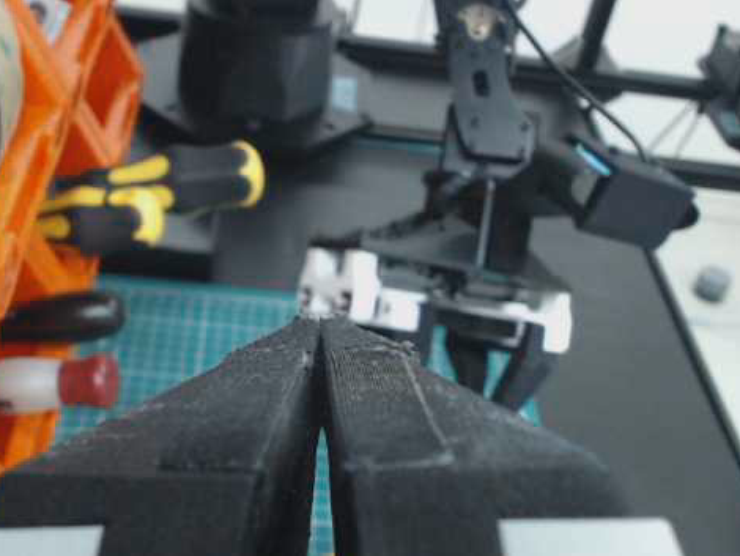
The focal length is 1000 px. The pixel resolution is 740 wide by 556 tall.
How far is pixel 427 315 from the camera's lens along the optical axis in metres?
0.413

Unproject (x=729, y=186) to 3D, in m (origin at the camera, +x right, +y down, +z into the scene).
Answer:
(0.295, -0.075, 0.832)

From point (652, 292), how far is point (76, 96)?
0.424m

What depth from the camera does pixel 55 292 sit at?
16.68 inches

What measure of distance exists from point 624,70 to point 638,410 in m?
0.450

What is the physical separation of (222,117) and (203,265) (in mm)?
162

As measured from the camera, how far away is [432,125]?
2.744ft

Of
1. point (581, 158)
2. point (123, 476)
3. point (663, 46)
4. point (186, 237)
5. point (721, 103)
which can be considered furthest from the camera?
point (663, 46)

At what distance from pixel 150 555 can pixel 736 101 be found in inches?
34.12

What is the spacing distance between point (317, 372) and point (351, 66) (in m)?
0.778

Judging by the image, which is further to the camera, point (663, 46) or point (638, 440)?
point (663, 46)

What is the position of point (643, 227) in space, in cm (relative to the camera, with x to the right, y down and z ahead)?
(11.6, -2.1, 42.8)

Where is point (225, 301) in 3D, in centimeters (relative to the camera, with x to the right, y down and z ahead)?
(-8.7, 1.4, 60.4)

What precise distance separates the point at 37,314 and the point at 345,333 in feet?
1.068

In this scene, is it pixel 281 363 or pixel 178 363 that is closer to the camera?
pixel 281 363

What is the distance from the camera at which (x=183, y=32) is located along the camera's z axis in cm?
73.2

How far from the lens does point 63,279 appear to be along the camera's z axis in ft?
1.444

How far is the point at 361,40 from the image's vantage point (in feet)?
2.993

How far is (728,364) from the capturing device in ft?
5.867

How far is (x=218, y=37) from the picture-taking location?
0.705 meters

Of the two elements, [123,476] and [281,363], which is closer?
[123,476]

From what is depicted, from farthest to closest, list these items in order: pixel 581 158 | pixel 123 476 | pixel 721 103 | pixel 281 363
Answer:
pixel 721 103
pixel 581 158
pixel 281 363
pixel 123 476

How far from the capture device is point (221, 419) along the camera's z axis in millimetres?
72
